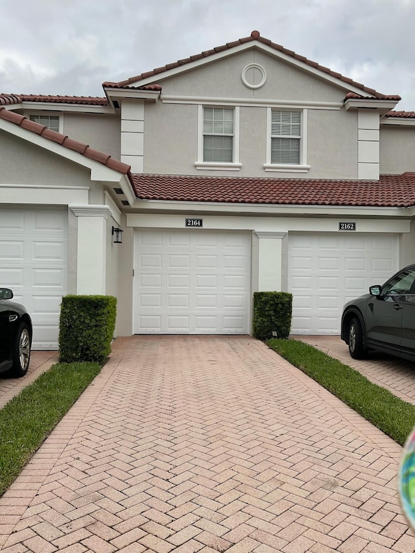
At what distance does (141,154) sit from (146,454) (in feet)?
33.2

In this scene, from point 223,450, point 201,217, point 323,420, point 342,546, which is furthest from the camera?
point 201,217

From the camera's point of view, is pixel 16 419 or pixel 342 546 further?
pixel 16 419

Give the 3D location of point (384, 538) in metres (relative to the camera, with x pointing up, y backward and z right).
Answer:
(-1.62, -2.83, 1.09)

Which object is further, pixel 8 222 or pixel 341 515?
pixel 8 222

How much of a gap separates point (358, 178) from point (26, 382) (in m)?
10.7

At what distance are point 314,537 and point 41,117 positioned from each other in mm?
13867

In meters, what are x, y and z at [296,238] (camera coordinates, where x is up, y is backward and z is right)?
(0.98, -11.70, 2.28)

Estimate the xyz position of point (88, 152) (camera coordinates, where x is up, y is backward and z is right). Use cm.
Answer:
(227, -838, -218)

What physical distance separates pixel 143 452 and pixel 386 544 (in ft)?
6.98

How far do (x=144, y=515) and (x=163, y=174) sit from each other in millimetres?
10735

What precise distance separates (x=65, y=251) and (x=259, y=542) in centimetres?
712

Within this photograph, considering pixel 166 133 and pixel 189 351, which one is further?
pixel 166 133

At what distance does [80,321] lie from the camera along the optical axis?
777cm

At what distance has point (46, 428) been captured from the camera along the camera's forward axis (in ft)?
14.9

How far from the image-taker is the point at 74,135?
13656mm

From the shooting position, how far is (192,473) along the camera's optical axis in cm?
369

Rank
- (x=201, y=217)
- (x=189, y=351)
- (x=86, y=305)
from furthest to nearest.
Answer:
(x=201, y=217)
(x=189, y=351)
(x=86, y=305)

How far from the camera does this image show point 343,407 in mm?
5598

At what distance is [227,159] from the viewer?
13.1 m

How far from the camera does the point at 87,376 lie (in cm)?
671

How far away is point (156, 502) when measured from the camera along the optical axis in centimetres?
323

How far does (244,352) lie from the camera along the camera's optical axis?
9.29 meters
